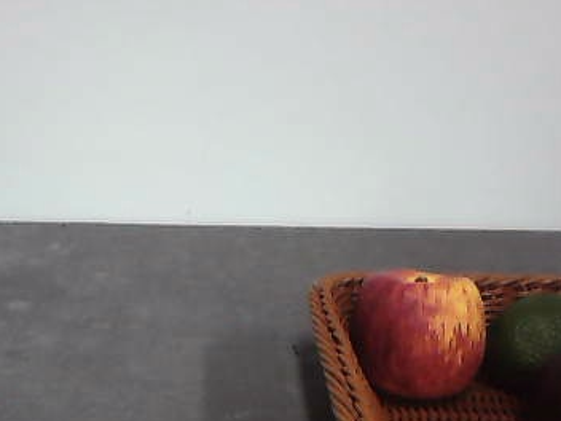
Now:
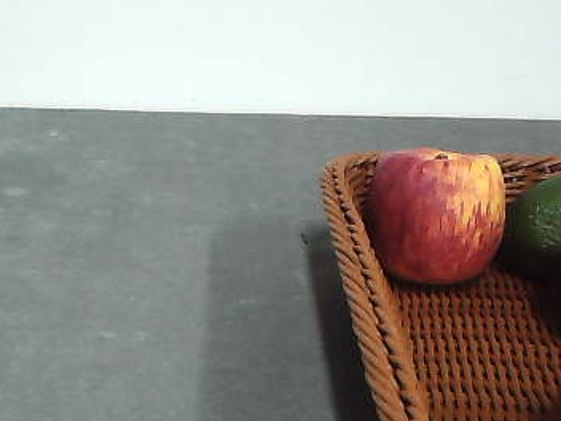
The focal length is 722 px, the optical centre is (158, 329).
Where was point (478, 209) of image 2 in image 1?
[459, 330]
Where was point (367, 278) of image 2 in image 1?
[354, 400]
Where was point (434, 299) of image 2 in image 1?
[422, 413]
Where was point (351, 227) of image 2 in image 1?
[338, 347]
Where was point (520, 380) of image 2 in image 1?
out of view
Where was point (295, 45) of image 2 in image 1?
[283, 164]
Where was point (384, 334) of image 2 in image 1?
out of view
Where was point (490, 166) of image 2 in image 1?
[467, 289]
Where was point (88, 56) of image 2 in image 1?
[88, 175]
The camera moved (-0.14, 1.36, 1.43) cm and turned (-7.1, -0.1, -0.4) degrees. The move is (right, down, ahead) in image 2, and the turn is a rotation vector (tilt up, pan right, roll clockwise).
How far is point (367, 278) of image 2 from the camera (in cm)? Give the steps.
Same point in image 1: (354, 400)
Lens distortion: small
Without the rotation = (354, 400) rotated by (7.1, 0.1, 0.4) degrees = (354, 312)
Disparity in y = 312 - 278 = 34 px
Pixels from centre = 312 - 329 = -17 px
Depth = (focal length * move down - pixels from centre * move ahead) / disparity = (722 * 1.36 - (-17) * 1.43) / 34 = (981.92 - (-24.31)) / 34 = 1006.23 / 34 = 29.6 cm
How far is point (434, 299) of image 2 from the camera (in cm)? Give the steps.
Same point in image 1: (422, 413)
Lens distortion: small
Without the rotation = (422, 413) rotated by (7.1, 0.1, 0.4) degrees = (421, 325)
Disparity in y = 325 - 299 = 26 px
Pixels from centre = 325 - 329 = -4 px
Depth = (focal length * move down - pixels from centre * move ahead) / disparity = (722 * 1.36 - (-4) * 1.43) / 26 = (981.92 - (-5.72)) / 26 = 987.64 / 26 = 38.0 cm
